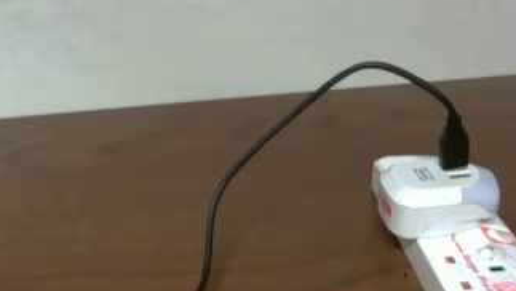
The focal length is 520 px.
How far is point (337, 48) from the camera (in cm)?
58.0
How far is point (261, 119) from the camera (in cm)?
55.2
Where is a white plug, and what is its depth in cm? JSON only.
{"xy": [435, 202], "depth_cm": 31.7}
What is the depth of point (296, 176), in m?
0.452
